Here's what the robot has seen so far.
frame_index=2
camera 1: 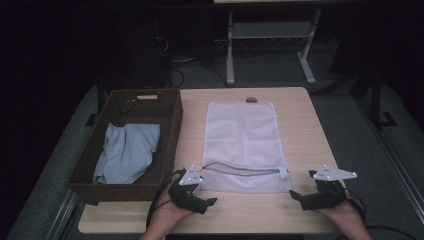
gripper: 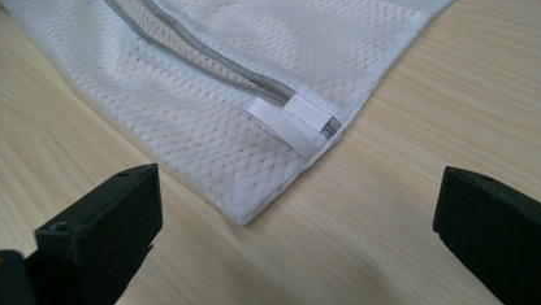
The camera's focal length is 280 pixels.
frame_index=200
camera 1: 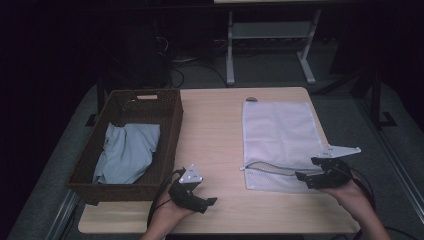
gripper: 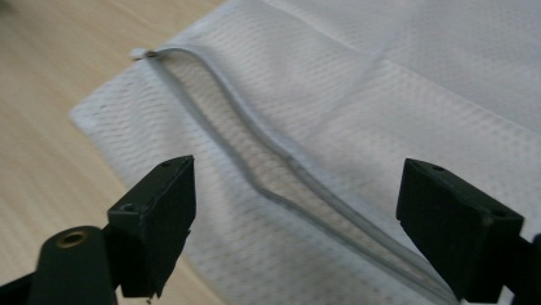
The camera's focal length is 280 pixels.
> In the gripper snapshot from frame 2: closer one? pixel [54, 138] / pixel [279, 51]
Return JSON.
{"answer": "pixel [54, 138]"}
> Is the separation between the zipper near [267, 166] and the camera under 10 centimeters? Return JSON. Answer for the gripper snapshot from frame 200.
{"answer": false}
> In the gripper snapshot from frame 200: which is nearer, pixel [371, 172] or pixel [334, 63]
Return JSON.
{"answer": "pixel [371, 172]"}
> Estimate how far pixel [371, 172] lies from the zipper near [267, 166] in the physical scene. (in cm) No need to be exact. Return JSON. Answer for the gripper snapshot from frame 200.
{"answer_cm": 7}
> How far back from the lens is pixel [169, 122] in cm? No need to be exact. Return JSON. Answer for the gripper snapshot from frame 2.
{"answer_cm": 16}
